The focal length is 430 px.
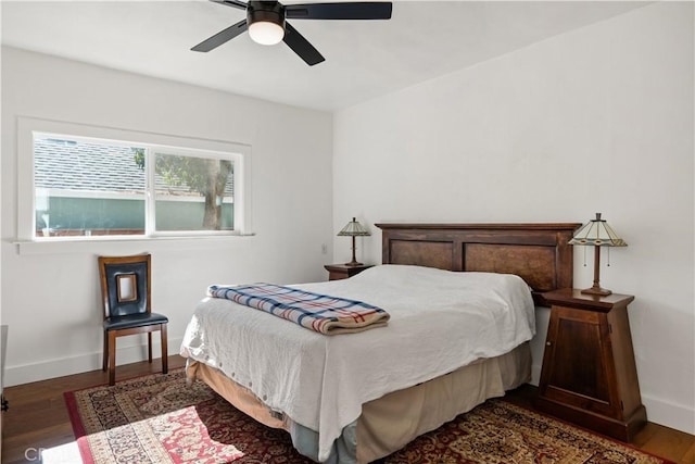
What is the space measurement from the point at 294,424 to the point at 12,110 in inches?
126

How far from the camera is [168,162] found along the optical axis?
4.21 metres

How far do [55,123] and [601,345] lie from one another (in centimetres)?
423

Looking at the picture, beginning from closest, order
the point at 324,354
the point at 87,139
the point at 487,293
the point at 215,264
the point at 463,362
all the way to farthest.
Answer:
the point at 324,354
the point at 463,362
the point at 487,293
the point at 87,139
the point at 215,264

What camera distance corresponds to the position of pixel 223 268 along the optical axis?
14.6ft

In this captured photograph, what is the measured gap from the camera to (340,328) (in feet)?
6.98

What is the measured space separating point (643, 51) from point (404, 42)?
5.08 feet

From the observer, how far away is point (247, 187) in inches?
181

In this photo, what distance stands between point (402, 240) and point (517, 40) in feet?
6.57

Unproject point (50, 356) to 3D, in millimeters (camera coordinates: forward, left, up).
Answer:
(3504, 2393, -1006)

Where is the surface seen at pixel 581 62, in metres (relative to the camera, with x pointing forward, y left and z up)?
(3.04, -1.64, 1.19)

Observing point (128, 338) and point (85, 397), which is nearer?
point (85, 397)

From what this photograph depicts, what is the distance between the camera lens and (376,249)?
474 centimetres

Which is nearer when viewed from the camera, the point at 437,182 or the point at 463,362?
the point at 463,362

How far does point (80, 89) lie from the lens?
3.62 meters

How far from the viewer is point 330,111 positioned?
526 cm

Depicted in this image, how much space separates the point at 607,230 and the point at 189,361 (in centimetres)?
293

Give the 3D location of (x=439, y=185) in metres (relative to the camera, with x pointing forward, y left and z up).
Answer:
(4.05, -0.86, 0.44)

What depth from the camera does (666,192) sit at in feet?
8.73

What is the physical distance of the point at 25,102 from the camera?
133 inches

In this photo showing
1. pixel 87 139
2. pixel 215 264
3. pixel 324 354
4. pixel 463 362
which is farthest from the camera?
pixel 215 264

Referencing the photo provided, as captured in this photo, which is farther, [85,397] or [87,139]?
[87,139]

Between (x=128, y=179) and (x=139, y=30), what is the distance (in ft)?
4.74
